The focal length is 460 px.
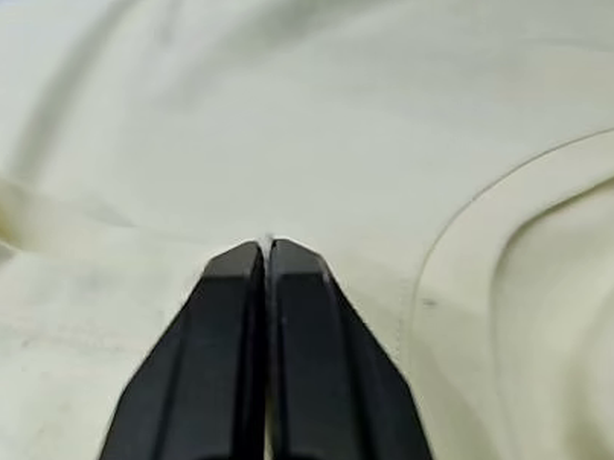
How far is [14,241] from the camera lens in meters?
0.14

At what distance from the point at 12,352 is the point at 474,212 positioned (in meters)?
0.13

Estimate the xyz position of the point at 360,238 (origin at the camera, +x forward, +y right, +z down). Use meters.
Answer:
(0.132, 0.015, 0.002)

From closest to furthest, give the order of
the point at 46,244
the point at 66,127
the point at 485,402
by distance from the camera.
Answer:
the point at 485,402, the point at 46,244, the point at 66,127

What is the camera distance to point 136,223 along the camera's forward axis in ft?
0.49

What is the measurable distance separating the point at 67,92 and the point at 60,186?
3.12 inches

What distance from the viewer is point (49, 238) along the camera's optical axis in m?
0.14

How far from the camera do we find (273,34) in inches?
9.10

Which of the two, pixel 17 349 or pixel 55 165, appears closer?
pixel 17 349

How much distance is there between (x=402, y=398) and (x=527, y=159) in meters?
0.11

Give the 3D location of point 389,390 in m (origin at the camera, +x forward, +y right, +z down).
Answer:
(0.062, 0.011, 0.022)

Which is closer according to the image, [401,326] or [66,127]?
[401,326]

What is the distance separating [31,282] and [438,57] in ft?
0.57

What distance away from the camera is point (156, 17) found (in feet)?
0.92

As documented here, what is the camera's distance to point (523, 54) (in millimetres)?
188

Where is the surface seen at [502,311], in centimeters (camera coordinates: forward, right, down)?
(11.0, 4.7, 2.0)

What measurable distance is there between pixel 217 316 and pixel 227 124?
0.14 metres

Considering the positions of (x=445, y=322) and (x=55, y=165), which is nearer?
(x=445, y=322)

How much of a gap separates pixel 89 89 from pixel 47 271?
13.4cm

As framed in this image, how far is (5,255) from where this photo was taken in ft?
0.44

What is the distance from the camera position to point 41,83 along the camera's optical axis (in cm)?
23.4

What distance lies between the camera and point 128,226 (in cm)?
14.8

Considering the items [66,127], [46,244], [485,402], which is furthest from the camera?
[66,127]
